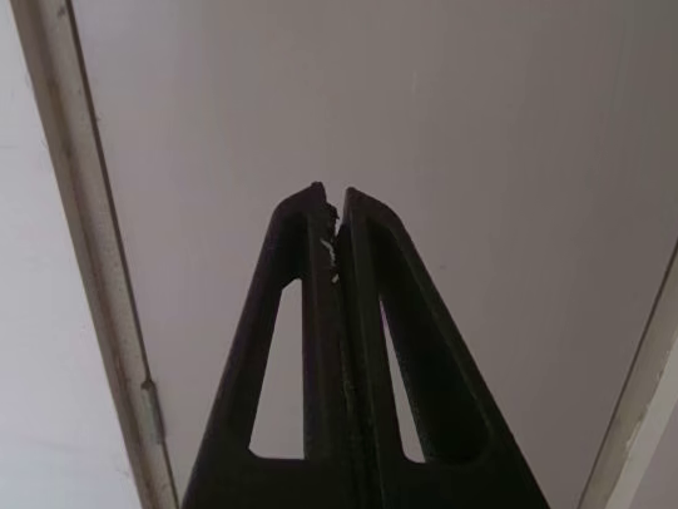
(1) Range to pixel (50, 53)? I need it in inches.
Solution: That's 24.6 inches.
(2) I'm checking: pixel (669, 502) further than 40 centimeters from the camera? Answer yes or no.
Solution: Yes.
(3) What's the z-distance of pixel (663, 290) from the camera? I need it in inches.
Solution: Roughly 31.2 inches from the viewpoint.
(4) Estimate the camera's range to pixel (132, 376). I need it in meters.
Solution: I'd estimate 0.874 meters.
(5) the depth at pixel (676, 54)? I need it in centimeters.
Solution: It's roughly 63.4 centimeters from the lens.
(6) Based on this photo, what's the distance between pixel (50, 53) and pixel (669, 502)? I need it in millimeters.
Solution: About 814 millimeters, straight-line.
